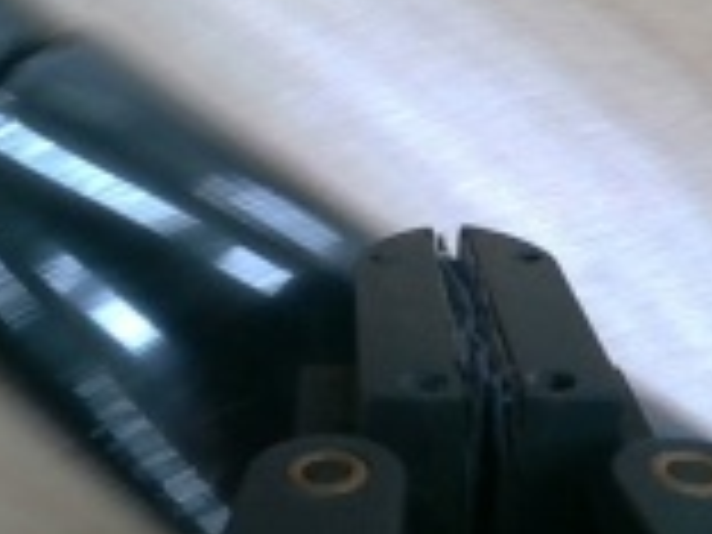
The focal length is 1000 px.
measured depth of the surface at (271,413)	105 millimetres
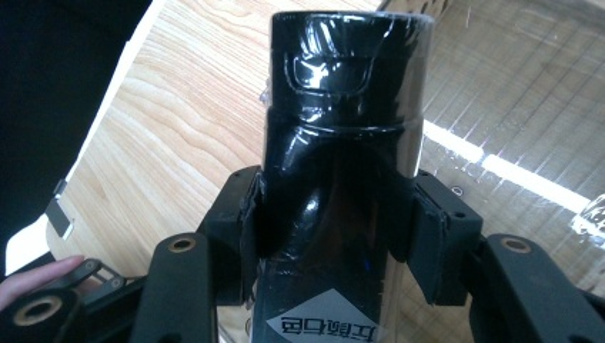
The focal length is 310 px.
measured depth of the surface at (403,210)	81 millimetres
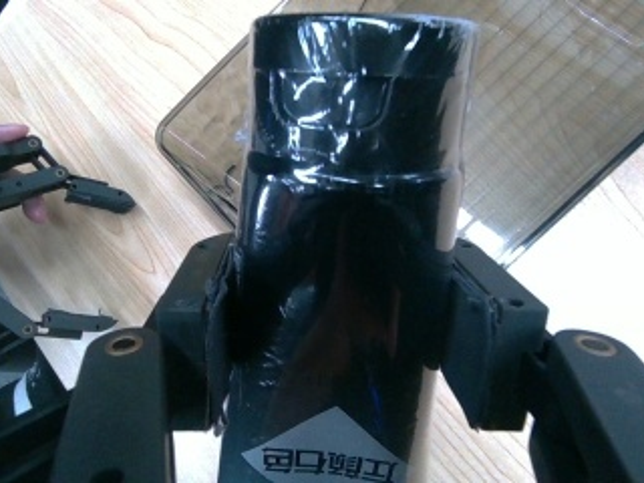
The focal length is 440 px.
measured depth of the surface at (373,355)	77 millimetres
